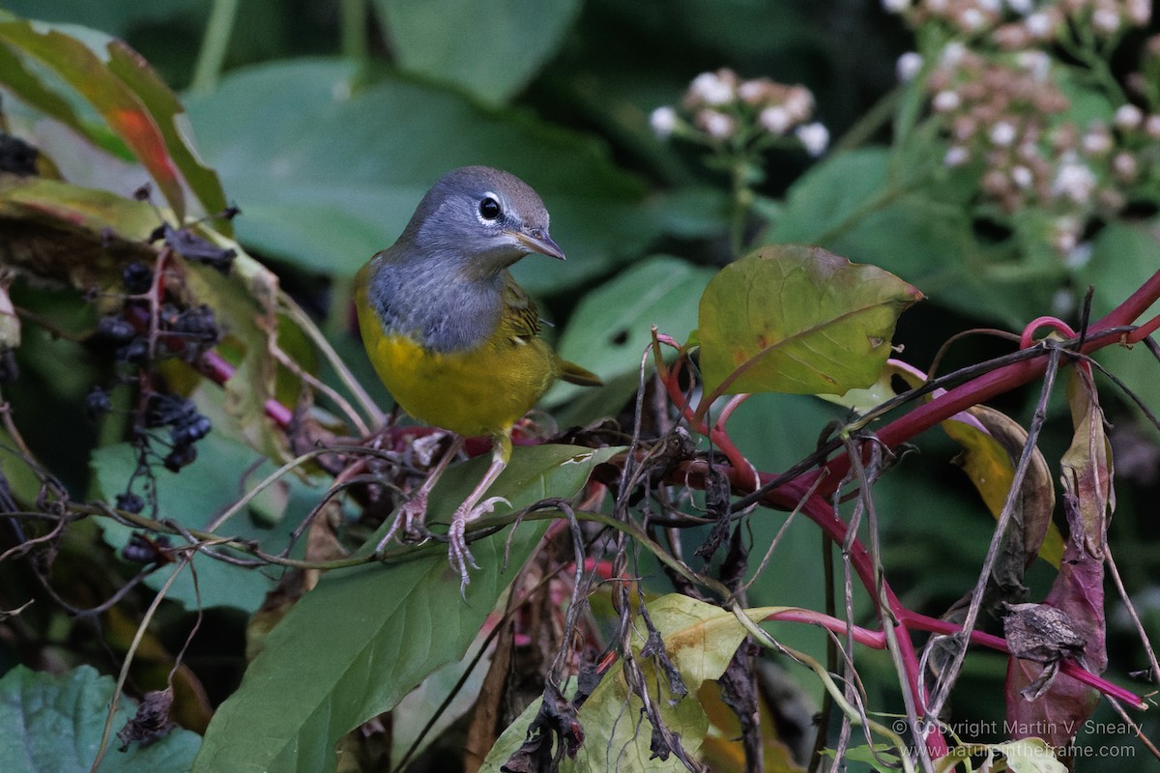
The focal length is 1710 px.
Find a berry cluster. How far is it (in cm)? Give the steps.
Pixel: (140, 357)
Opposite edges: (145, 505), (170, 234)
Span in the image = √((170 − 145)² + (505 − 234)²) = 272 px
Actual span ≈ 6.7 cm
Distance = focal length × actual span ÷ span in the image = 1710 × 6.7 ÷ 272 = 42.1 cm
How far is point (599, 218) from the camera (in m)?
0.61
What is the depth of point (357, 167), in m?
0.61
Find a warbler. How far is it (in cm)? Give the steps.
Pixel: (463, 327)
Opposite edges: (463, 585), (466, 167)
Span in the image = √((466 − 463)² + (585 − 167)²) = 418 px
Actual span ≈ 10.7 cm
Distance = focal length × actual span ÷ span in the image = 1710 × 10.7 ÷ 418 = 43.8 cm
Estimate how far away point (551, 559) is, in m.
0.39
